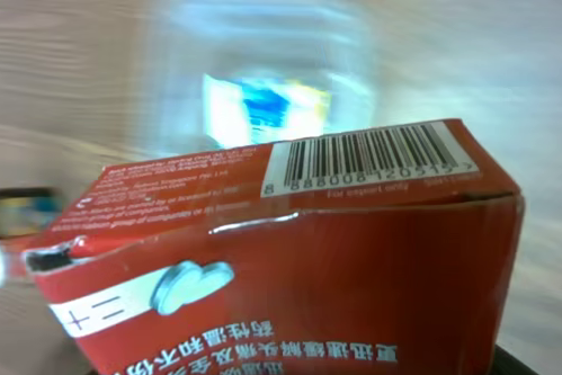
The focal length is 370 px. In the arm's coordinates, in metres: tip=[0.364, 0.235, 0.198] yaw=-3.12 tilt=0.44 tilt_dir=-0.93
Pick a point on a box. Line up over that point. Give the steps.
Box: pixel (273, 274)
Where the gripper would land: (310, 335)
Error right in the picture ~ 0.006 m, after correcting for the viewing angle (in raw pixels, the point is left of the landing spot)
Error up in the picture ~ 0.027 m
Picture right, in the arm's axes = (cos(yaw), sin(yaw)) = (cos(-3.12), sin(-3.12)) = (-1.000, -0.022)
Picture up, in the arm's axes = (-sin(yaw), cos(yaw)) = (0.022, -1.000)
Move = error right * picture right + error up * picture up = 0.006 * (-1.000, -0.022) + 0.027 * (0.022, -1.000) = (-0.005, -0.027) m
New position = tip + move = (0.364, 0.235) + (-0.005, -0.027) = (0.359, 0.208) m
Distance to move = sqrt((-0.005)**2 + (-0.027)**2) = 0.027 m
Lined up before moving (within 0.02 m)? 0.027 >= 0.02, so no
